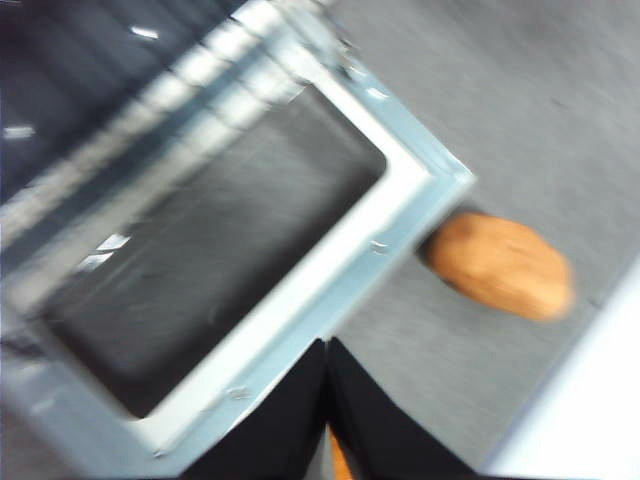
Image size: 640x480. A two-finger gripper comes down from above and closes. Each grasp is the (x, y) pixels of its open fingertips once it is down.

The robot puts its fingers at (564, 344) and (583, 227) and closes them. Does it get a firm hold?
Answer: No

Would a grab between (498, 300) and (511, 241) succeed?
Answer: No

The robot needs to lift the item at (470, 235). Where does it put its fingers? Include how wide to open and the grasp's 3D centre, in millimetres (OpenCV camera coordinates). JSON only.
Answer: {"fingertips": [[474, 317], [508, 214]], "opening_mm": 78, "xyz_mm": [115, 17, 318]}

